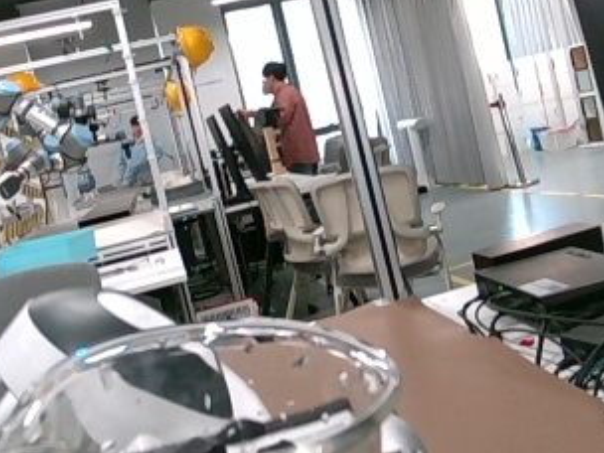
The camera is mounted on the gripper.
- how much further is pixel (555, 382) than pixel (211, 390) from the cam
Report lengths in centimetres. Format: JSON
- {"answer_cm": 77.0}
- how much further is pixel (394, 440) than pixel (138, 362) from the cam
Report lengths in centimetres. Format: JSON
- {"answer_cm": 7.6}
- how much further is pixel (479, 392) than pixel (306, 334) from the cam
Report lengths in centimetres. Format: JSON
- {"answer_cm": 78.5}
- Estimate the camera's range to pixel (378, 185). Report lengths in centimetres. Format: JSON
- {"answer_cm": 140.5}
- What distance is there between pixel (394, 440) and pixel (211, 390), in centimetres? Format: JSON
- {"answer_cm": 9.4}
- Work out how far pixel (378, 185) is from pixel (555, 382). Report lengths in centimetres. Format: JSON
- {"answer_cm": 57.8}
